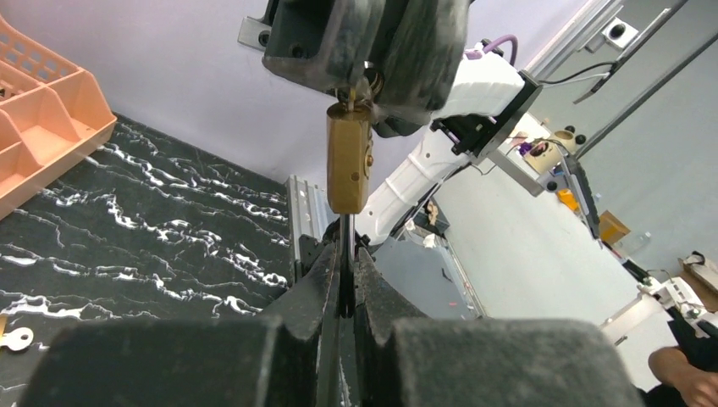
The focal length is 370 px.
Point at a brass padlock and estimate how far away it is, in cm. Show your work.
Pixel: (350, 158)
Endpoints: (350, 111), (350, 214)
Size in the image = 214 - 111 = 103 px
Real size ≈ 3.2 cm
Distance from the camera = focal length · real size / size in the image = 370 · 3.2 / 103 = 11.5 cm
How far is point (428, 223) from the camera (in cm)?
288.7
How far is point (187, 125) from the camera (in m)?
0.714
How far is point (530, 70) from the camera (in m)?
0.764
